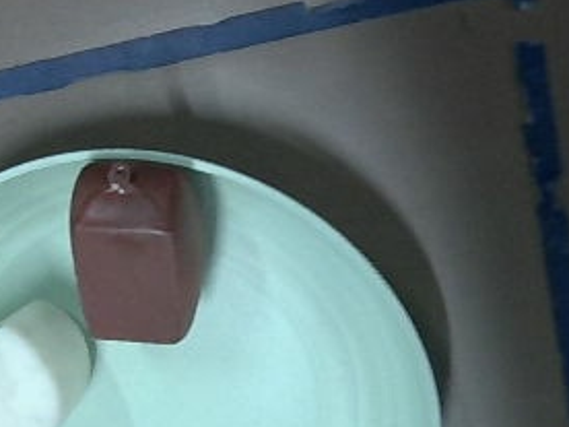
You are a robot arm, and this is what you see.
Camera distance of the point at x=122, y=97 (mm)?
315 mm.

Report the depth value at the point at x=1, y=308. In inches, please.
13.3 in.

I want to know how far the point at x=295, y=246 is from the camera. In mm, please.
314 mm.

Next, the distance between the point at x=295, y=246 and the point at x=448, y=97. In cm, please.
6.8 cm.

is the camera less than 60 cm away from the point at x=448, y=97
Yes.

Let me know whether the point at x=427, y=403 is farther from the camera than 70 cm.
No.

